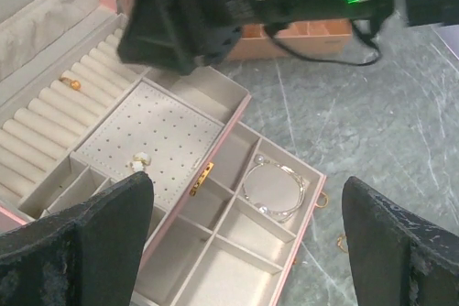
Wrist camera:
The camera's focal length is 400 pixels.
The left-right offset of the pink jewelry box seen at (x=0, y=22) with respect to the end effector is 8.2 inches left.
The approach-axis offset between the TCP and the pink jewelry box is 7.5 inches.
